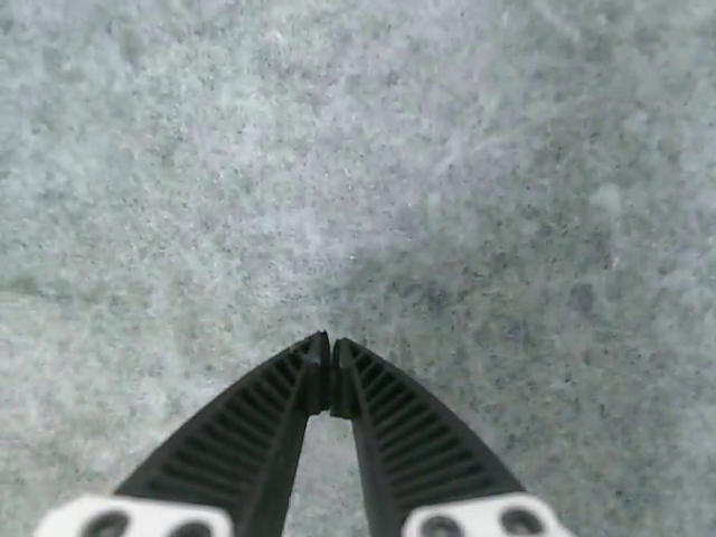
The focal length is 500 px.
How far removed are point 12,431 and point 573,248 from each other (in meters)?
0.17

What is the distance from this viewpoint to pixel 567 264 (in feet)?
0.45

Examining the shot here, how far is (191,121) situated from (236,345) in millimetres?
67

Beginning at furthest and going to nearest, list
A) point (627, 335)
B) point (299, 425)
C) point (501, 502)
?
point (627, 335)
point (299, 425)
point (501, 502)

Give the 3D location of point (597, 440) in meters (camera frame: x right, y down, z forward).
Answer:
(0.060, 0.045, 0.132)

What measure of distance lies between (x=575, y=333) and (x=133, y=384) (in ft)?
0.41

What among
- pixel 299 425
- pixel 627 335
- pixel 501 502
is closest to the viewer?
pixel 501 502

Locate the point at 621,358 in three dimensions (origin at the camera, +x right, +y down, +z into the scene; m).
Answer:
(0.066, 0.024, 0.133)

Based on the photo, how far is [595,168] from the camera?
137 mm

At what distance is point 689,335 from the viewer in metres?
0.13

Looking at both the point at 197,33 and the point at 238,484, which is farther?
the point at 197,33

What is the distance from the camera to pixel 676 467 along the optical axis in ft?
0.43

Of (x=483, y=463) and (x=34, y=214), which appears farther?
(x=34, y=214)

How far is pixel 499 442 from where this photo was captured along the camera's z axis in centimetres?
13.4

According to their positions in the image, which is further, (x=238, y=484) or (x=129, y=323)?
(x=129, y=323)

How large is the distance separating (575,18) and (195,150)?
4.50 inches

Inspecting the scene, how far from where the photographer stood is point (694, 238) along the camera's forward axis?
0.13m

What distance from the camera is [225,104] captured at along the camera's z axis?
150 millimetres

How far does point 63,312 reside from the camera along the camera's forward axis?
0.15 m

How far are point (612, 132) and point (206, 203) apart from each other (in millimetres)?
115

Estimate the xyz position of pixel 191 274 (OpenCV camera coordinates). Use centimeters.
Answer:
(-5.1, 0.2, 14.6)

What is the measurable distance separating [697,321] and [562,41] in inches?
3.29

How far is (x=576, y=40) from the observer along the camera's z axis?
0.460ft
